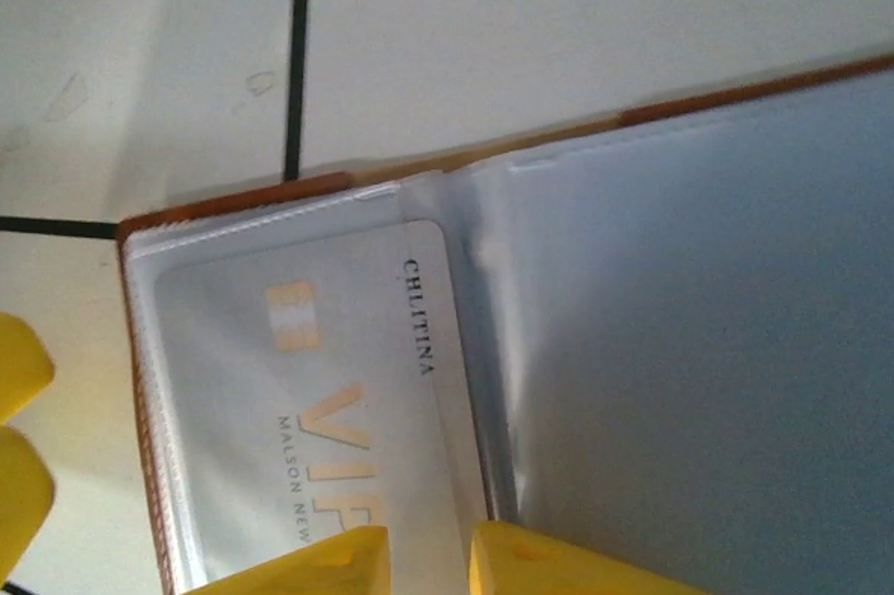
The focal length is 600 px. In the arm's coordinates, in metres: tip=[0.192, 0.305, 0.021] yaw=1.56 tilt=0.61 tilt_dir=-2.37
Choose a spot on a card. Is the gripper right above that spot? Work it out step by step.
Card: at (312, 406)
Where the gripper would land: (445, 545)
Gap right in the image ≈ -0.022 m
Gap up in the image ≈ 0.023 m
Image right, in the arm's axes = (cos(yaw), sin(yaw)) = (cos(1.56), sin(1.56)) = (0.011, 1.000)
Image up, in the arm's axes = (-sin(yaw), cos(yaw)) = (-1.000, 0.011)
Move = gap right · image right + gap up · image up = -0.022 · (0.011, 1.000) + 0.023 · (-1.000, 0.011) = (-0.023, -0.022) m
Goal = tip + move = (0.192, 0.305) + (-0.023, -0.022) = (0.169, 0.283) m
Distance to move = √((-0.023)² + (-0.022)²) = 0.032 m
Lined up (within 0.02 m)? 0.032 ≥ 0.02, so no
